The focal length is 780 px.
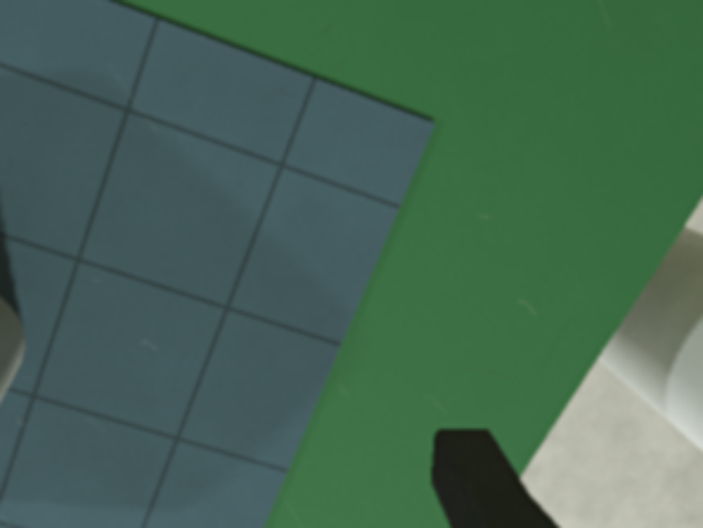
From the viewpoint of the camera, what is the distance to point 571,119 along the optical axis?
0.305 m

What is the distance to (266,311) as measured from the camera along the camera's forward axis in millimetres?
304

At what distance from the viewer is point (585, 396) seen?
1336mm

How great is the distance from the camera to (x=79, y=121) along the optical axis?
0.268 m

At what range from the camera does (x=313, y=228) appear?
29.7 cm

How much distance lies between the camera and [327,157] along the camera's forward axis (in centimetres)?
29.0

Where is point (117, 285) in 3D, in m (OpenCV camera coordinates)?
(-0.089, 0.008, 0.289)

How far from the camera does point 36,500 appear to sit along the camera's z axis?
31.0 cm

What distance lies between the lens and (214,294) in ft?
0.977

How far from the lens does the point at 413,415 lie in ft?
1.087
